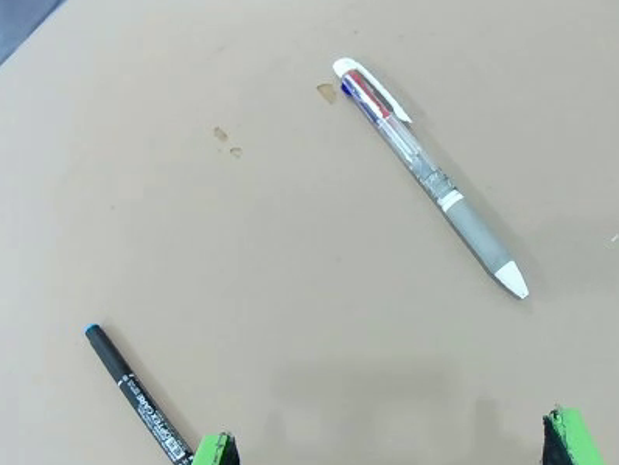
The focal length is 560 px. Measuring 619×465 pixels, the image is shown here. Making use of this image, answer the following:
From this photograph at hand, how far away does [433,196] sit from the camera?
0.810ft

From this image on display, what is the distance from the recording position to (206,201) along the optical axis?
0.281 meters

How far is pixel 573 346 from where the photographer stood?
0.222 meters

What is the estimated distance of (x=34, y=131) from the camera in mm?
324

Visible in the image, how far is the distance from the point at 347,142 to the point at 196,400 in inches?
5.68

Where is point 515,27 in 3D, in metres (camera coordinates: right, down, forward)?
(0.100, -0.105, 0.256)

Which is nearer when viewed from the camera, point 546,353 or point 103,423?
point 546,353

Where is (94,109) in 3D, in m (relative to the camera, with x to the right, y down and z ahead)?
(-0.128, -0.074, 0.313)

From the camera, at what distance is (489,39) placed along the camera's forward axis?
0.258 m

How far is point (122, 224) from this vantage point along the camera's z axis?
11.49 inches

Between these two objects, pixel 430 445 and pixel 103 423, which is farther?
pixel 103 423

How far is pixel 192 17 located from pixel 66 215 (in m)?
0.133

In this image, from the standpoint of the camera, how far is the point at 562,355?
0.729 ft

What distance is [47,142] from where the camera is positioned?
1.045 feet

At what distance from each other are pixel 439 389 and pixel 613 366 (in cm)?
7.9

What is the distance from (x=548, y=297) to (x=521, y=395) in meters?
0.045

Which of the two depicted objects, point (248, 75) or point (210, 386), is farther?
point (248, 75)
